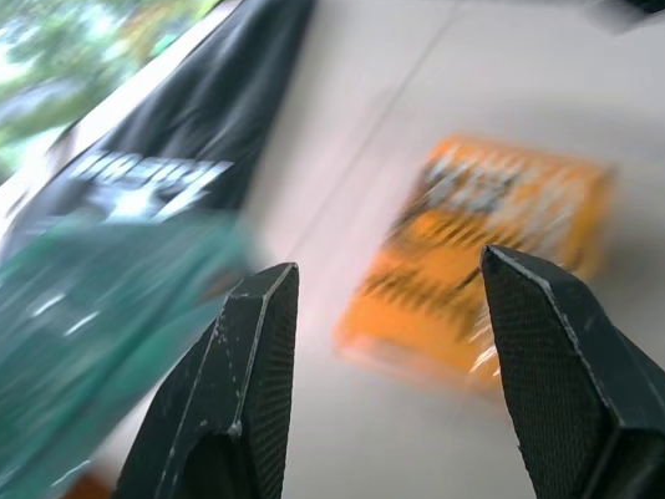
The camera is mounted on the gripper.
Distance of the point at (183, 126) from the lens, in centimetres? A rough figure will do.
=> 46cm
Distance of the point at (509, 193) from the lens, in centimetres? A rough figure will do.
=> 36cm
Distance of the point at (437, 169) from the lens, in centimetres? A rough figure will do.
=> 39cm
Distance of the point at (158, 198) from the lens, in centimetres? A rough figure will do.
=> 41cm
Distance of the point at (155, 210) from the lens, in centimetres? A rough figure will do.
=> 41cm
